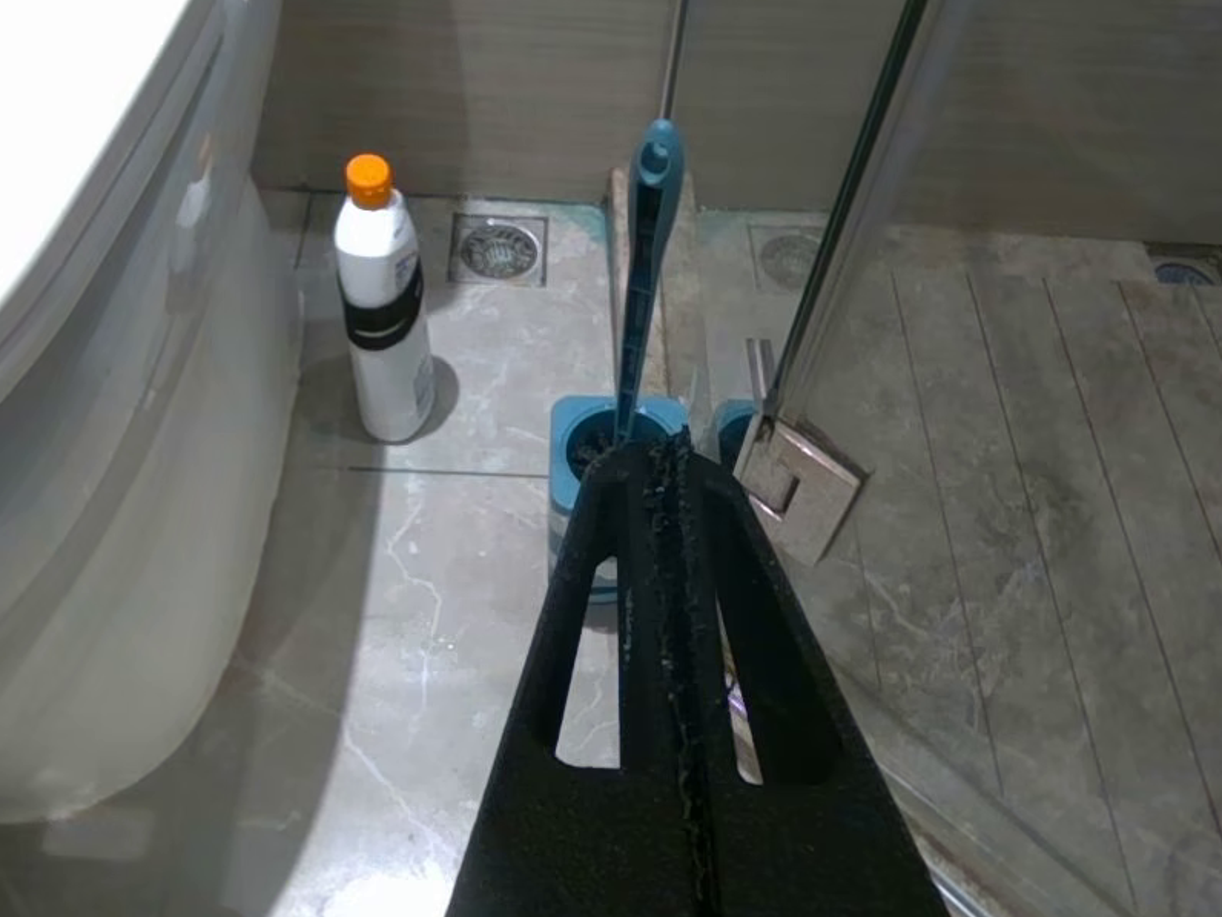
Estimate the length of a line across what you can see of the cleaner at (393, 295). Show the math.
Actual size ≈ 5.7 cm
Edge pixels: (345, 302), (422, 292)
Size in the image = √((422 − 345)² + (302 − 292)²) = 78 px
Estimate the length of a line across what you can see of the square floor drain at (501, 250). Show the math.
Actual size ≈ 8.4 cm
Edge pixels: (454, 248), (544, 252)
Size in the image = √((544 − 454)² + (252 − 248)²) = 90 px
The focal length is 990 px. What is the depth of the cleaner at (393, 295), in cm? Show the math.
Depth = focal length × actual size ÷ size in the image = 990 × 5.7 ÷ 78 = 72.3 cm
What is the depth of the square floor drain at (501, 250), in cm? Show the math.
Depth = focal length × actual size ÷ size in the image = 990 × 8.4 ÷ 90 = 92.4 cm
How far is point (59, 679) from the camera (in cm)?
51.1
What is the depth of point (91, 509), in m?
0.431
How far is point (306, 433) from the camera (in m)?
0.806
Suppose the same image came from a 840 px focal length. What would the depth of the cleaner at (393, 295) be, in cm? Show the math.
Depth = focal length × actual size ÷ size in the image = 840 × 5.7 ÷ 78 = 61.4 cm
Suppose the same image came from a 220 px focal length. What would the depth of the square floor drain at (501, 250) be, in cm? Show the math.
Depth = focal length × actual size ÷ size in the image = 220 × 8.4 ÷ 90 = 20.5 cm
